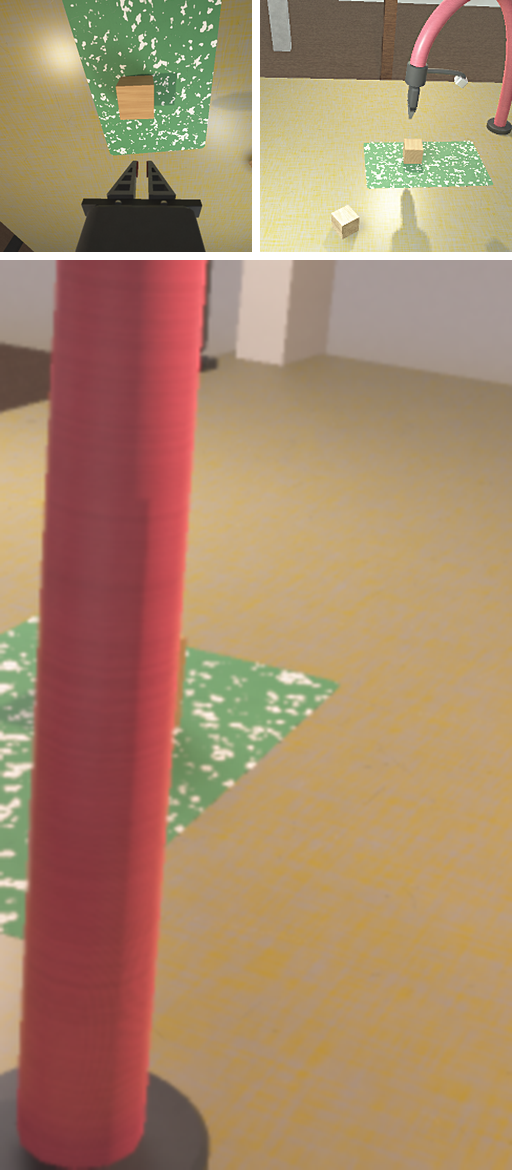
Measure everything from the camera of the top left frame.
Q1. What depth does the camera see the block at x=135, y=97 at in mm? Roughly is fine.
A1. About 239 millimetres.

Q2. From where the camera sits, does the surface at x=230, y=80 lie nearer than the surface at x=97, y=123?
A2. Yes.

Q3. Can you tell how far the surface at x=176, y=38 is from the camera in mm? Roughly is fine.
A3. About 240 millimetres.

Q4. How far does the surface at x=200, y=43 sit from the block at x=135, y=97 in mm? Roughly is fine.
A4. About 134 millimetres.

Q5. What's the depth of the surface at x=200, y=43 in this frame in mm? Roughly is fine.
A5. About 238 millimetres.

